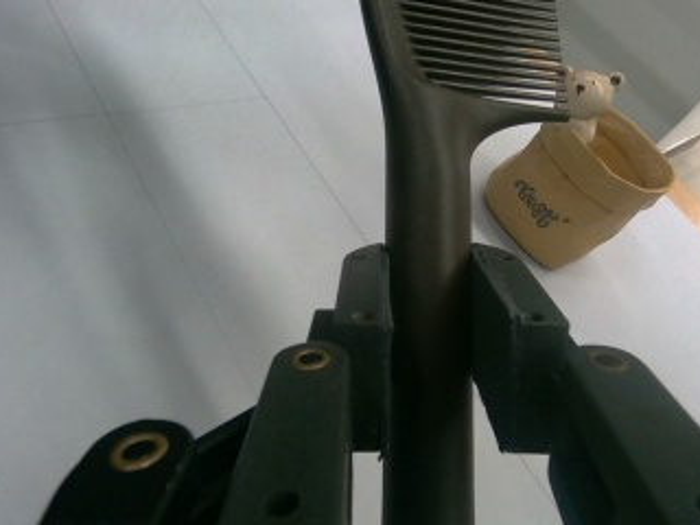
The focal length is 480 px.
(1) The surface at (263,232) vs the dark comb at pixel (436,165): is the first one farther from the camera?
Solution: yes
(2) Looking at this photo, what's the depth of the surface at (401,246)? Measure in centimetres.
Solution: 8.6 centimetres
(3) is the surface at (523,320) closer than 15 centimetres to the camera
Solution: yes
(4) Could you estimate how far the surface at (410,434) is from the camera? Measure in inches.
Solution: 3.3 inches
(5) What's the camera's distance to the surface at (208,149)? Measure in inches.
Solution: 10.5 inches
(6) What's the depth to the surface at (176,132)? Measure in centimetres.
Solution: 26.6 centimetres
